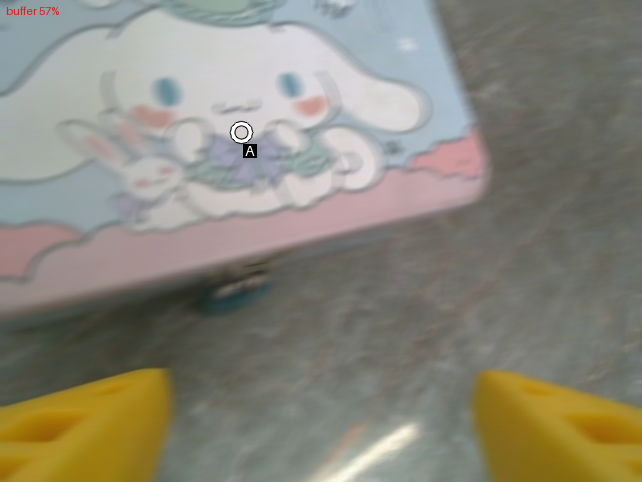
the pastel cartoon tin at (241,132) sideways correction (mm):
left 22
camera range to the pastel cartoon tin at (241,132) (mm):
106
